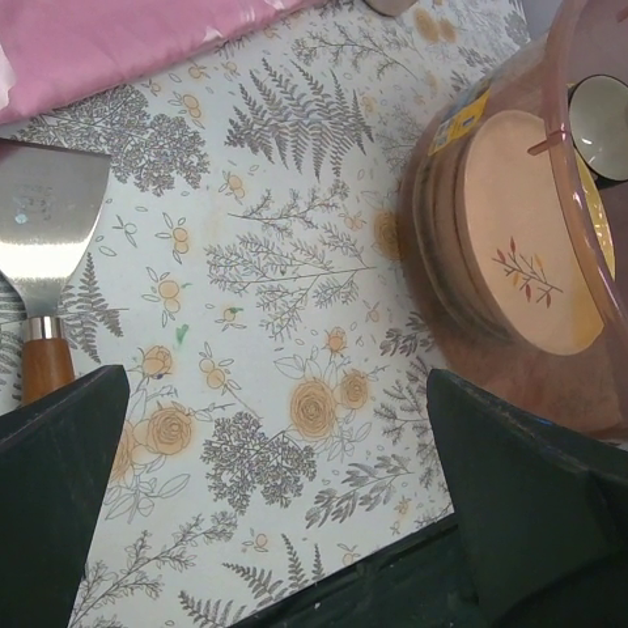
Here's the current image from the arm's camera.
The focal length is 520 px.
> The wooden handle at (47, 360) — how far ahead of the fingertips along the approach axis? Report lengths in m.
I'd say 0.057 m.
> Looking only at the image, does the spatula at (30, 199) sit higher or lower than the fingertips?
The spatula at (30, 199) is higher in the image.
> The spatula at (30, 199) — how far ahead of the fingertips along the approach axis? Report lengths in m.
I'd say 0.135 m.
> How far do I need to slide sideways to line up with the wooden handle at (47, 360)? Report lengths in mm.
Roughly 109 mm left.
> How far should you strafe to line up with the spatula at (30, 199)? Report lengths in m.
About 0.130 m left, I think.
